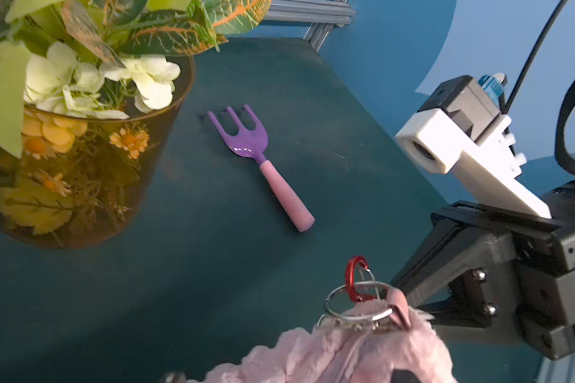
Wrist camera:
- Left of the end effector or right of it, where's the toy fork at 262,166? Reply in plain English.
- To bring the tool in line with the toy fork at 262,166, nudge it left.
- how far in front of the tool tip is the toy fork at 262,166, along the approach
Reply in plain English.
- The approach-axis offset between the TCP and the toy fork at 262,166 is 36.4 centimetres.
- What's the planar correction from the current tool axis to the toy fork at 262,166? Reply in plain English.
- Aligning the claw with the toy fork at 262,166 in the gripper's frame takes 3.6 centimetres to the left and 11.5 centimetres down.
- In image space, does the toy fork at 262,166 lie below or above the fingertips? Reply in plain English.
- In the photo, the toy fork at 262,166 is above the fingertips.
